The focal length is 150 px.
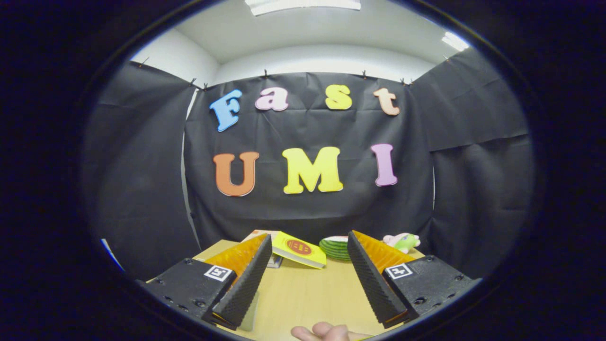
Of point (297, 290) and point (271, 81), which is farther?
point (271, 81)

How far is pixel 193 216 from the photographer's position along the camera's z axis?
0.926m

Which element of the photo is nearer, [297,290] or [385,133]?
[297,290]

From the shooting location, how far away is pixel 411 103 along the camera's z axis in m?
0.995

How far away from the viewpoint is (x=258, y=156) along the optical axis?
0.950m

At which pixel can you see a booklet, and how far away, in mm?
[299, 249], 613 mm

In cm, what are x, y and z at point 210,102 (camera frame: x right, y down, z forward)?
(-83.7, -72.7, 97.7)

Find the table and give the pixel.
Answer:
(303, 293)

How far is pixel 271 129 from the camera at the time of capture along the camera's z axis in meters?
0.962

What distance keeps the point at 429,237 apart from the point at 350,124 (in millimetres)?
1232

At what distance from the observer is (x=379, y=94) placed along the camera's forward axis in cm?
99.0

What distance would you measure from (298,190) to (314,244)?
0.407 metres

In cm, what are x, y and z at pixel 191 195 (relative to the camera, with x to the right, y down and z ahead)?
(-89.1, 16.7, 93.2)

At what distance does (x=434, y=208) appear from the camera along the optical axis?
0.919m

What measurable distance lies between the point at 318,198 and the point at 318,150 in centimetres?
33.9

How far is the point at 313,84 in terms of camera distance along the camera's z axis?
990 mm

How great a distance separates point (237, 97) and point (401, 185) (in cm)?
144.3

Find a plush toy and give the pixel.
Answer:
(402, 242)

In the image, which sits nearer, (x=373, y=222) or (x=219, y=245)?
(x=219, y=245)

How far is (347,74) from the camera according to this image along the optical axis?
100.3 centimetres
